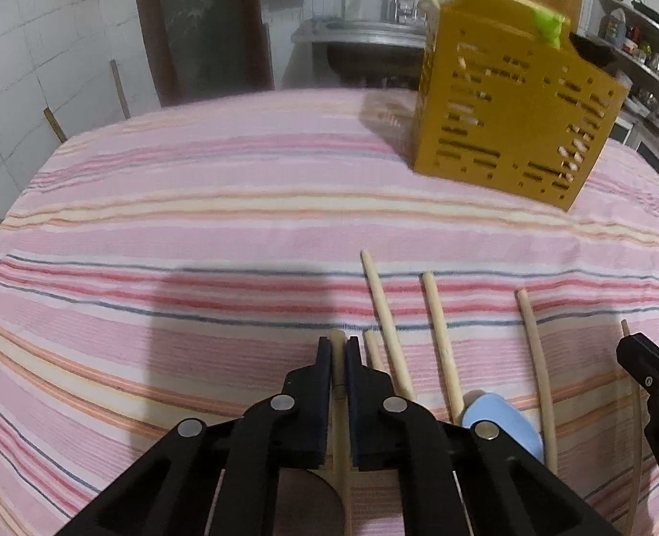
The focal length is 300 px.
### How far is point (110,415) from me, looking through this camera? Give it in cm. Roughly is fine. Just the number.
11

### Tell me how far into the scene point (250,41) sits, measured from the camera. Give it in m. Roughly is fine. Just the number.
1.09

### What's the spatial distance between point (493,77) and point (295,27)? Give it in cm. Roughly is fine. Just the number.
135

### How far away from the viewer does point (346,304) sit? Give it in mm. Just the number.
146

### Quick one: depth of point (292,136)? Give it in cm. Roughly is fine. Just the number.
24

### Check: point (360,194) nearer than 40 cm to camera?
Yes

